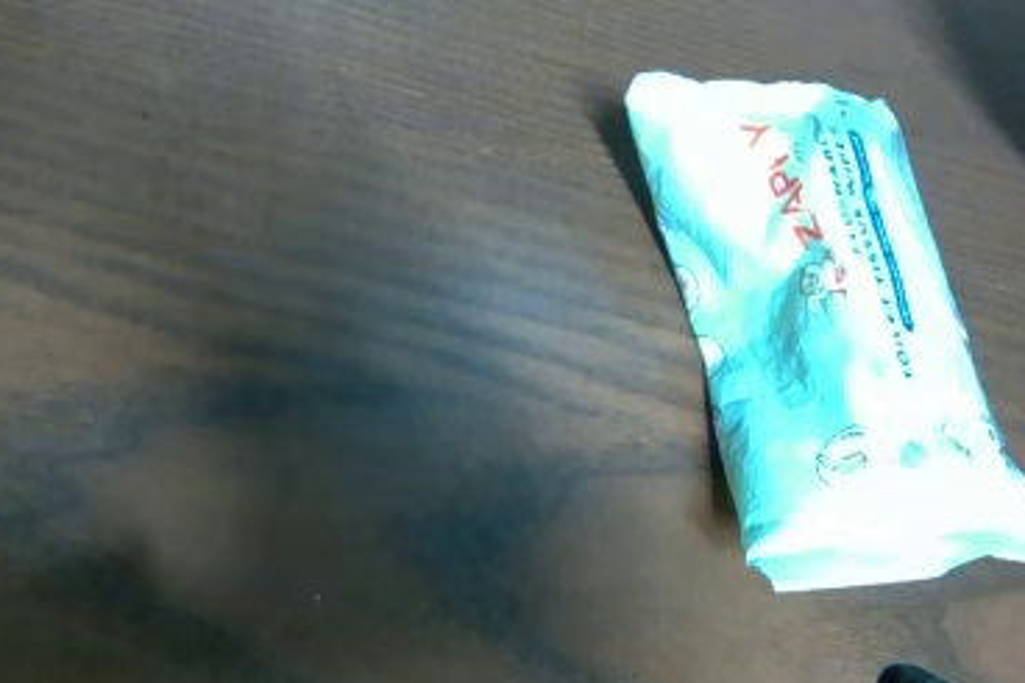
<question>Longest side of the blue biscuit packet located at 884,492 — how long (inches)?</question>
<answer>4.5 in</answer>
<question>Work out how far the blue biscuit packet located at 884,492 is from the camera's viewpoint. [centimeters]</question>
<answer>18.1 cm</answer>
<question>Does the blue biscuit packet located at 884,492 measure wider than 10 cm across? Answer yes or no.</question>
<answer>no</answer>
